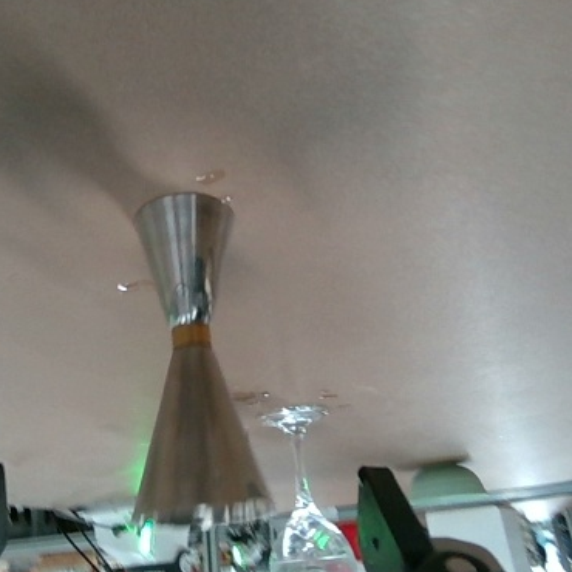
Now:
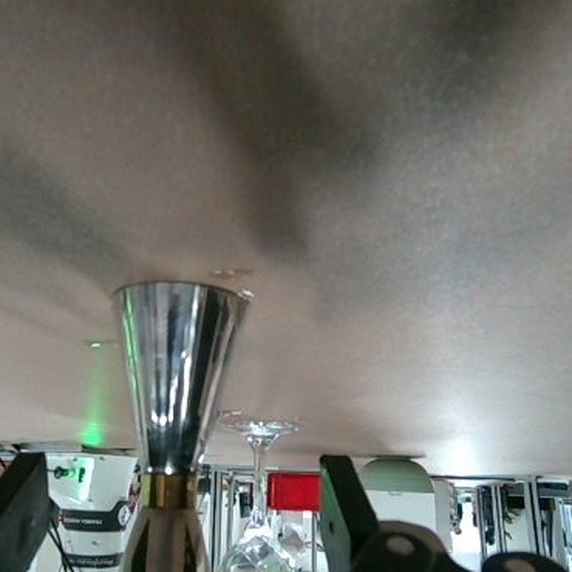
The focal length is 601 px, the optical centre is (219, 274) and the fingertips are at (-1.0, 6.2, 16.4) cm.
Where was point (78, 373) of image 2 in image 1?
[117, 349]
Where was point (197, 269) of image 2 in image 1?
[189, 176]
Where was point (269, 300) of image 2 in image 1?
[249, 205]
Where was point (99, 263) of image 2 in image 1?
[120, 181]
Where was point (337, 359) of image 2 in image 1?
[339, 289]
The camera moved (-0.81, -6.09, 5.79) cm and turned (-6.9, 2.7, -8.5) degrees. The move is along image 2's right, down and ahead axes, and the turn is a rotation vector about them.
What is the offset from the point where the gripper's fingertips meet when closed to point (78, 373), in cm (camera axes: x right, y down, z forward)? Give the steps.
Match in image 1: (117, 349)
Lens distortion: small
With the camera's turn undone = (117, 349) rotated by (6.9, -2.7, 8.5) degrees = (84, 259)
Disparity in y = 259 - 373 = -114 px
Pixels from centre = 259 - 274 = -15 px
Depth = (focal length * move down - pixels from centre * move ahead) / disparity = (601 * (-6.09) - (-15) * 5.79) / (-114) = (-3660.09 - (-86.85)) / (-114) = -3573.24 / (-114) = 31.3 cm
Right of the camera = (x - centre x) * depth / focal length = (78 - 219) * 31.3 / 601 = -7.3 cm
Down from the camera = (y - centre y) * depth / focal length = (373 - 274) * 31.3 / 601 = 5.2 cm
From the fingertips = (right, down, depth) - fingertips = (-7.3, 5.2, 31.3) - (-1.0, 6.2, 16.4) = (-6.3, -1.0, 14.9) cm
Between the fingers? no
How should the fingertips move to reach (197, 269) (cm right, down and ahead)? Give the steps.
Match in image 1: (189, 176)
Lens distortion: small
With the camera's turn undone = (189, 176) rotated by (6.9, -2.7, 8.5) degrees = (180, 94)
Disparity in y = 94 - 269 = -175 px
Pixels from centre = 94 - 274 = -180 px
Depth = (focal length * move down - pixels from centre * move ahead) / disparity = (601 * (-6.09) - (-180) * 5.79) / (-175) = (-3660.09 - (-1042.2)) / (-175) = -2617.89 / (-175) = 15.0 cm
Right of the camera = (x - centre x) * depth / focal length = (197 - 219) * 15.0 / 601 = -0.5 cm
Down from the camera = (y - centre y) * depth / focal length = (269 - 274) * 15.0 / 601 = -0.1 cm
From the fingertips = (right, down, depth) - fingertips = (-0.5, -0.1, 15.0) - (-1.0, 6.2, 16.4) = (0.5, -6.3, -1.4) cm
Between the fingers? no
